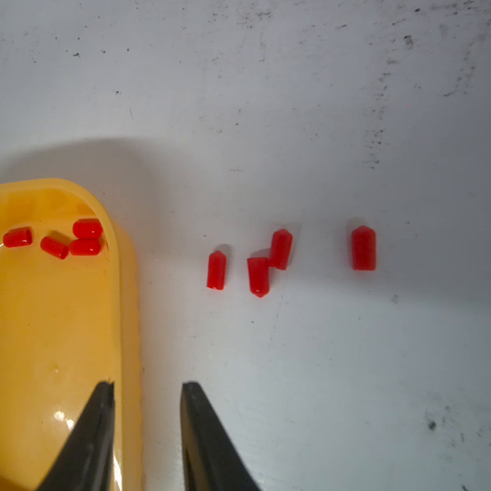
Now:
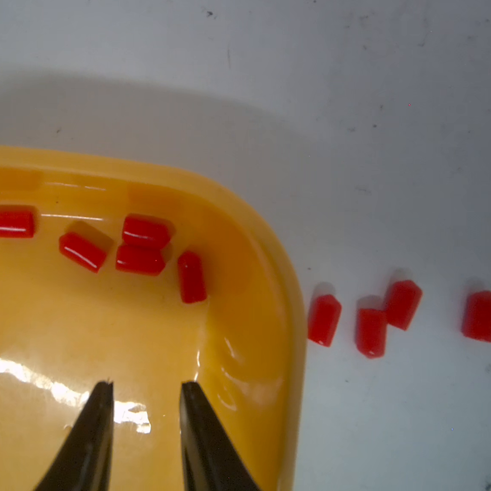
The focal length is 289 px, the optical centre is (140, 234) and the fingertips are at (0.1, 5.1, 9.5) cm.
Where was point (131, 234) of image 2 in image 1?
[80, 232]
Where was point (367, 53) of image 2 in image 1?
[222, 79]
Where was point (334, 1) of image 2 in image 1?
[193, 56]
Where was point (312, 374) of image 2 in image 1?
[220, 318]
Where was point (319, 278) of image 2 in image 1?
[217, 242]
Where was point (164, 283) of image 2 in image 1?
[103, 260]
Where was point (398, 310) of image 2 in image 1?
[277, 254]
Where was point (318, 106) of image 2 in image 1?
[193, 124]
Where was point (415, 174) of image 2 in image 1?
[277, 148]
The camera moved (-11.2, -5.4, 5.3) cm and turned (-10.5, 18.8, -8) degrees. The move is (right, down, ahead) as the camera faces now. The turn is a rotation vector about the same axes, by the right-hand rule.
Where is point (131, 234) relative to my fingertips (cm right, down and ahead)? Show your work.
Same point in image 1: (80, 232)
Lens distortion: small
Without the rotation = (80, 232) rotated by (10.5, -18.8, 8) degrees = (-28, 157)
Disparity in x = -28 - 131 = -159 px
Pixels from centre = -28 - 140 = -168 px
Depth = (focal length × move right - pixels from centre × move ahead) / disparity = (289 × (-11.2) - (-168) × 5.3) / (-159) = (-3236.8 - (-890.4)) / (-159) = -2346.4 / (-159) = 14.8 cm
Right of the camera = (x - centre x) × depth / focal length = (131 - 140) × 14.8 / 289 = -0.5 cm
Down from the camera = (y - centre y) × depth / focal length = (234 - 234) × 14.8 / 289 = 0.0 cm
From the fingertips = (right, down, depth) - fingertips = (-0.5, 0.0, 14.8) - (0.1, 5.1, 9.5) = (-0.6, -5.1, 5.3) cm
If I closed now, would that point be between the fingertips? no
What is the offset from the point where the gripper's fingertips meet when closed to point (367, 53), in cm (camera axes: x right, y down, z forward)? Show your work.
Same point in image 1: (222, 79)
Lens distortion: small
Without the rotation = (222, 79) rotated by (10.5, -18.8, 8) degrees = (155, 21)
Disparity in x = 155 - 367 = -212 px
Pixels from centre = 155 - 140 = 15 px
Depth = (focal length × move right - pixels from centre × move ahead) / disparity = (289 × (-11.2) - 15 × 5.3) / (-212) = (-3236.8 - 79.5) / (-212) = -3316.3 / (-212) = 15.6 cm
Right of the camera ≈ 12.3 cm
Down from the camera ≈ -9.1 cm
From the fingertips = (right, down, depth) - fingertips = (12.3, -9.1, 15.6) - (0.1, 5.1, 9.5) = (12.2, -14.2, 6.1) cm
If I closed now, would that point be between the fingertips? no
